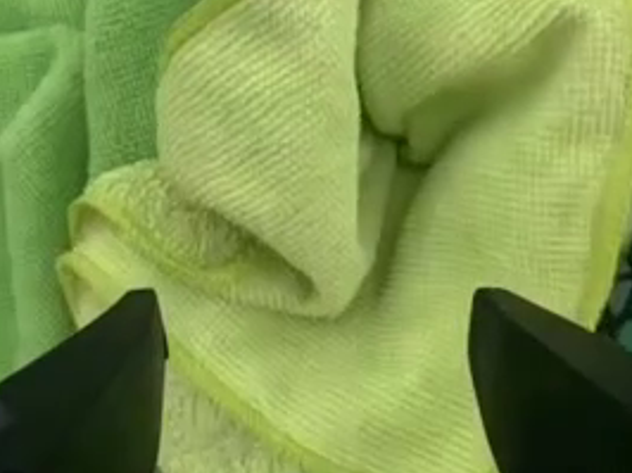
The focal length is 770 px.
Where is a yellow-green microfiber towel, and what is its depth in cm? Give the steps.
Location: (416, 93)
Opposite edges: (167, 45), (625, 236)
Apparent span = sqrt((625 - 167)^2 + (236 - 45)^2) = 496 px
True span ≈ 10.7 cm
Distance = focal length * true span / apparent span = 770 * 10.7 / 496 = 16.6 cm
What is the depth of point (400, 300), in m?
0.19
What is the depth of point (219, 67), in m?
0.17
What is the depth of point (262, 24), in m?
0.17
